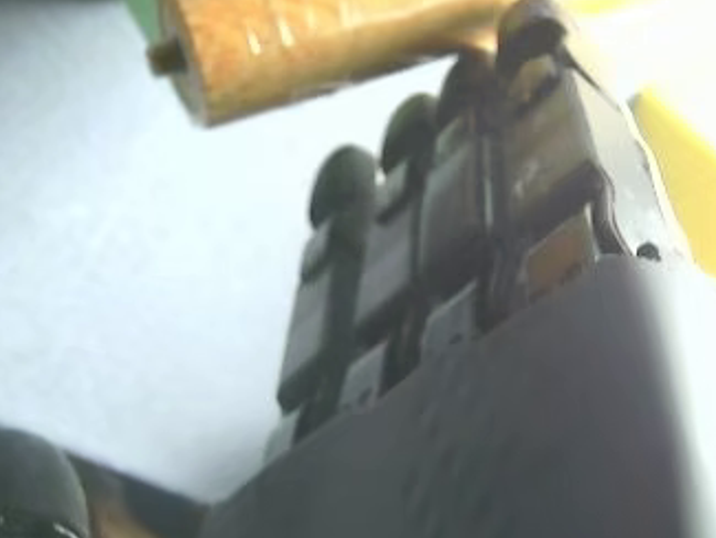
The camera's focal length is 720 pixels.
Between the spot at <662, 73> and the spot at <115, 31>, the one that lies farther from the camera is the spot at <662, 73>.
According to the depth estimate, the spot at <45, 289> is 11 inches from the camera.
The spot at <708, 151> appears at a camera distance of 13 inches.
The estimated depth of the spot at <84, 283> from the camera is 11 inches.
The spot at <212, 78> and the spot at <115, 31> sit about 4 inches from each other.
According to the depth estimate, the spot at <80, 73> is 9 inches from the camera.
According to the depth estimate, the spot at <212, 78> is 5 inches from the camera.
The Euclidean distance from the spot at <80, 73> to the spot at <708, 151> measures 10 inches.
